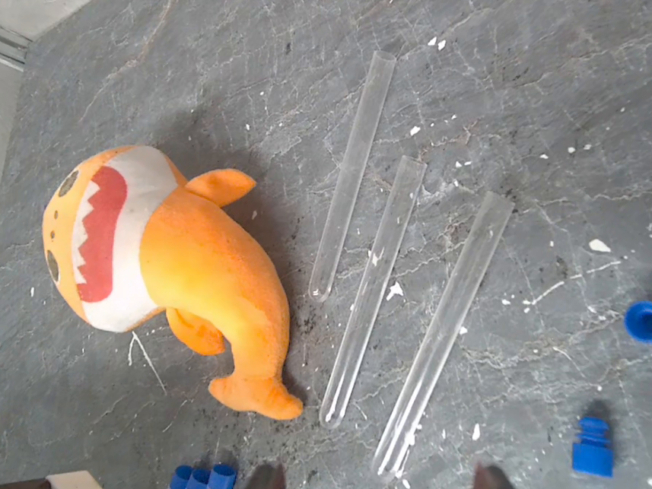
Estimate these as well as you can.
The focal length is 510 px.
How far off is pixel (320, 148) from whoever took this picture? 13.6 inches.
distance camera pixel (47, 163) 24.5 inches.
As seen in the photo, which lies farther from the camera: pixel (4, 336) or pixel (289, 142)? Pixel (4, 336).
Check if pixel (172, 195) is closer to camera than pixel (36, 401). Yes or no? Yes.
